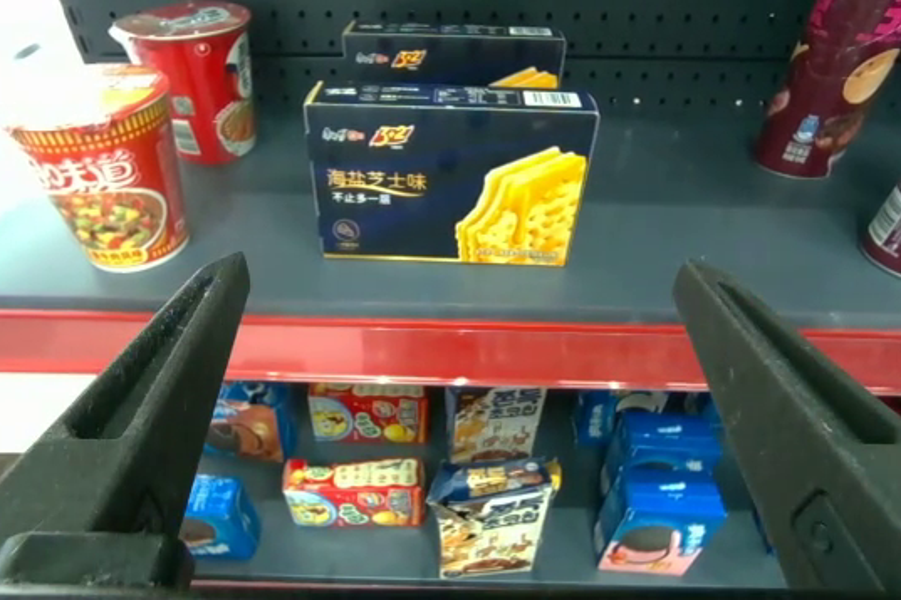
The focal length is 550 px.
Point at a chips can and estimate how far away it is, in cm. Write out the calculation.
Pixel: (859, 27)
Edges: (792, 52), (874, 96)
Size in pixels = √((874 - 792)² + (96 - 52)²) = 93 px
True size ≈ 6.4 cm
Distance = focal length × true size / size in pixels = 550 × 6.4 / 93 = 37.8 cm
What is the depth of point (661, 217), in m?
0.397
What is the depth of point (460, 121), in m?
0.286
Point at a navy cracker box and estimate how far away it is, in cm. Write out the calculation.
Pixel: (448, 165)
Edges: (310, 168), (585, 179)
Size in pixels = √((585 - 310)² + (179 - 168)²) = 275 px
True size ≈ 15.3 cm
Distance = focal length × true size / size in pixels = 550 × 15.3 / 275 = 30.6 cm
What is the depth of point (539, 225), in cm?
32.6
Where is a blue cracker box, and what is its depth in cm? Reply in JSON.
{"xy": [222, 523], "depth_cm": 55.8}
